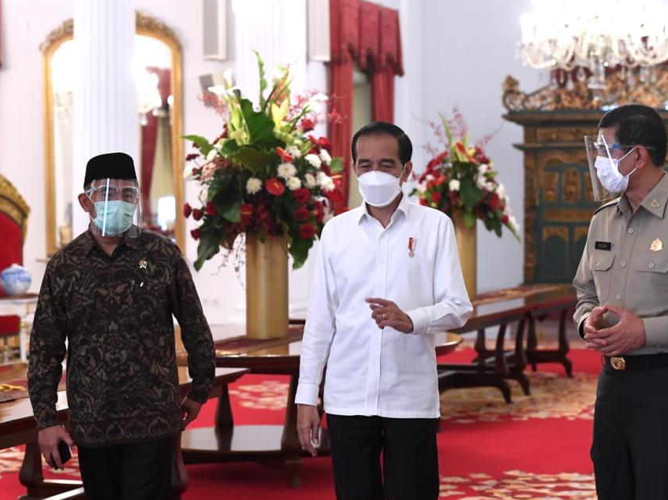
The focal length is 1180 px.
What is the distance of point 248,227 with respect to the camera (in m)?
5.70

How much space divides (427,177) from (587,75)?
24.3 feet

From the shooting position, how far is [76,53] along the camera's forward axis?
778cm

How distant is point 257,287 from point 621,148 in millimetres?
2996

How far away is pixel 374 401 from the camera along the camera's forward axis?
3085 mm

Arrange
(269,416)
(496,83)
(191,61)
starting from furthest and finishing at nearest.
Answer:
(496,83) > (191,61) > (269,416)

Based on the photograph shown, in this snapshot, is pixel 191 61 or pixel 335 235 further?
pixel 191 61

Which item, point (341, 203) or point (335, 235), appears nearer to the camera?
point (335, 235)

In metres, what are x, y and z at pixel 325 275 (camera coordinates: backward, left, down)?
(-3.21, 0.02, 0.07)

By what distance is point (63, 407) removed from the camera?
3834 mm

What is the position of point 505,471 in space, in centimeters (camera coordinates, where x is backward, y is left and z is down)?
(-595, -87, 112)

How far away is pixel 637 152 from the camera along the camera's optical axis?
3.04m

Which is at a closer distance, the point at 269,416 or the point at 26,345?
the point at 269,416

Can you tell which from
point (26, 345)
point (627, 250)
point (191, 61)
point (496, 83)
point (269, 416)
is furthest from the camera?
point (496, 83)

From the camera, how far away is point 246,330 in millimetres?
5951

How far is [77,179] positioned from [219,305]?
485cm

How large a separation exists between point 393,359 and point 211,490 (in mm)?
2693

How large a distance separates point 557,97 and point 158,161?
4.89 m

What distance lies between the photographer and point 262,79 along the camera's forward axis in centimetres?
558

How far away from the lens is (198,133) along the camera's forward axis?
41.2 feet

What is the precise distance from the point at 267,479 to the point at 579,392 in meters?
3.63

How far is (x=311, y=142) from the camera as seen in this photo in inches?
229

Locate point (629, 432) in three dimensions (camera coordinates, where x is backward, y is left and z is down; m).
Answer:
(-3.02, -0.76, 0.47)
